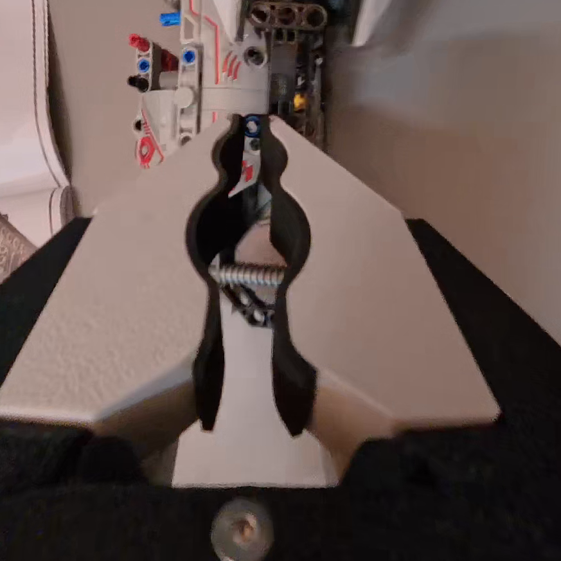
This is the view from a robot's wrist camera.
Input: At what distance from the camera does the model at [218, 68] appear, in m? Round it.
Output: About 0.18 metres.
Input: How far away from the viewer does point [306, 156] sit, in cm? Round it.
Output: About 11 centimetres.
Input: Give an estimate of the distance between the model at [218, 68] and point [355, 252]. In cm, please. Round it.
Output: About 12 centimetres.
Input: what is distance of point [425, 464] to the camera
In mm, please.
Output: About 66 millimetres.
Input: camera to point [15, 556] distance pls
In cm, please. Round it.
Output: About 5 centimetres.
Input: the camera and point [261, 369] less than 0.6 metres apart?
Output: Yes.
